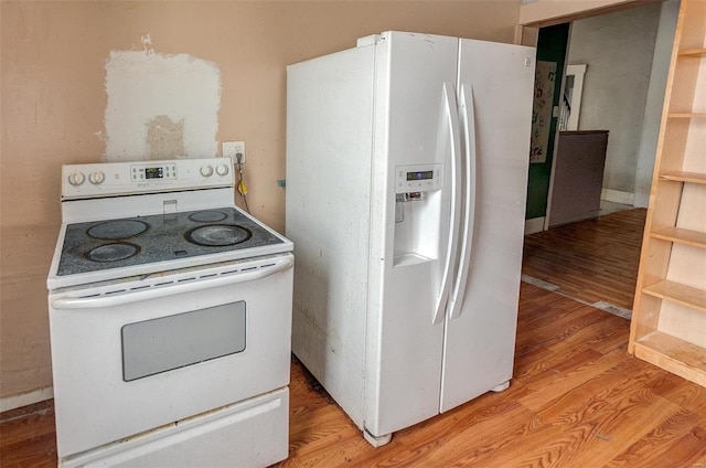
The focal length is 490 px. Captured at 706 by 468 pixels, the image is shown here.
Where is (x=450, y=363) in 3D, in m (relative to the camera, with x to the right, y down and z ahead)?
(0.41, 0.55, 2.08)

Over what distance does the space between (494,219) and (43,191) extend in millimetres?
1851

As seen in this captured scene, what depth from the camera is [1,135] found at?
6.07ft

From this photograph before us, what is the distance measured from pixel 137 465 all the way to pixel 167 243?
704 mm

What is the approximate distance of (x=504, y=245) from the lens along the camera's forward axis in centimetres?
214

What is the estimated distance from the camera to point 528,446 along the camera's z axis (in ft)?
6.53

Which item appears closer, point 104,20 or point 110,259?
point 110,259

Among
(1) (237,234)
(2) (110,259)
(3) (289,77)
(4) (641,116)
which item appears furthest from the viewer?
(4) (641,116)

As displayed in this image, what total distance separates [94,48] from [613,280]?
154 inches

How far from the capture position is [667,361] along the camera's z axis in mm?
2604

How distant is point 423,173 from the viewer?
5.87ft

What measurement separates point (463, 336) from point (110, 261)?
4.59ft

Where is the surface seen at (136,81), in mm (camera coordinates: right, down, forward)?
(-909, -641, 2053)

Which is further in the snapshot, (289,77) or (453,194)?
(289,77)

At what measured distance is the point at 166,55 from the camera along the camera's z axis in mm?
2096

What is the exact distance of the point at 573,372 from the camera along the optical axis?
8.45 feet

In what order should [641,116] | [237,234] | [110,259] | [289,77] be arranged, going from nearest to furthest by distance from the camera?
1. [110,259]
2. [237,234]
3. [289,77]
4. [641,116]

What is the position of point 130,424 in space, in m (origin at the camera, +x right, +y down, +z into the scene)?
(-0.67, 0.58, 1.49)

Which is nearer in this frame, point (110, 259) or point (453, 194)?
point (110, 259)

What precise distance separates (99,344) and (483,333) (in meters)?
1.52

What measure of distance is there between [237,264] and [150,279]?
10.5 inches

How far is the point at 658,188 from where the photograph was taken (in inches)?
102

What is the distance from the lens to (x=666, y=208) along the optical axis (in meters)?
2.68
